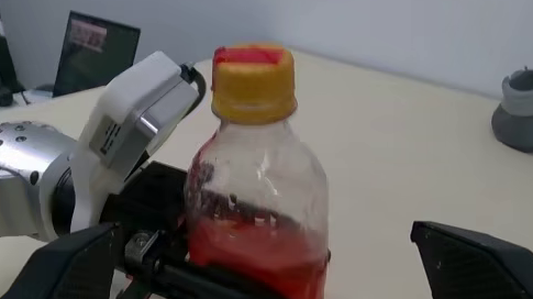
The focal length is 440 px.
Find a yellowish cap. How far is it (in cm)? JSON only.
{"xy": [253, 74], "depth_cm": 15.0}
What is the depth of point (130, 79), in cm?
16.8
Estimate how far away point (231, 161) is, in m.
0.173
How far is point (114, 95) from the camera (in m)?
0.163
